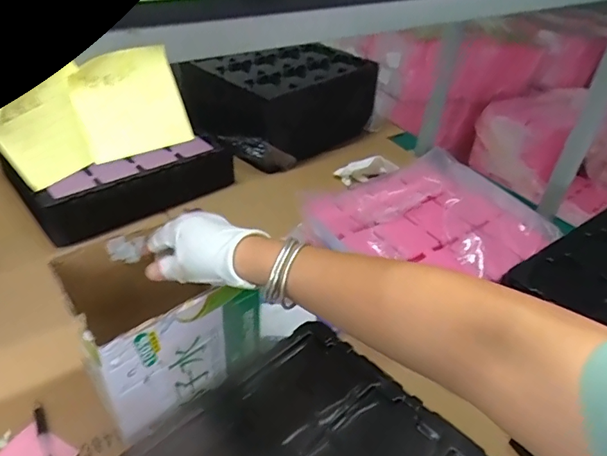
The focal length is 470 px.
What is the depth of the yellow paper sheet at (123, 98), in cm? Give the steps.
Opposite edges: (110, 53), (144, 153)
Physical size: about 8.0 cm
Apparent size = sqrt((144 - 110)^2 + (153 - 53)^2) = 106 px
Distance from the camera = focal length * physical size / apparent size = 470 * 8.0 / 106 = 35.5 cm
